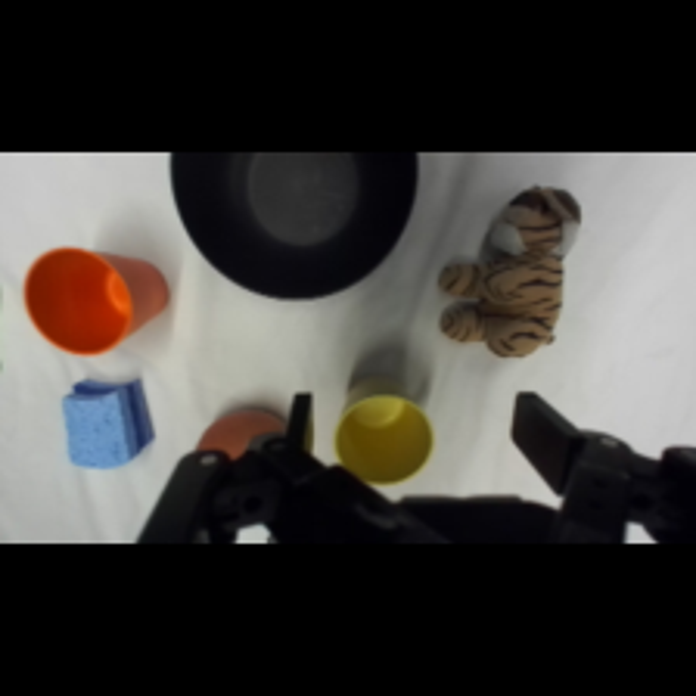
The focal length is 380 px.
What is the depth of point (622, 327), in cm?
35.0
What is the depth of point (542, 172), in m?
0.319
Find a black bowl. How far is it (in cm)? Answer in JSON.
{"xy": [287, 225], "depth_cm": 33.0}
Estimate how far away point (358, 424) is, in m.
0.368
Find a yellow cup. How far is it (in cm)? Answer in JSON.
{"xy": [383, 439], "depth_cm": 35.5}
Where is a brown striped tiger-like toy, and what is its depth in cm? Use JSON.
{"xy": [517, 293], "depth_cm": 28.2}
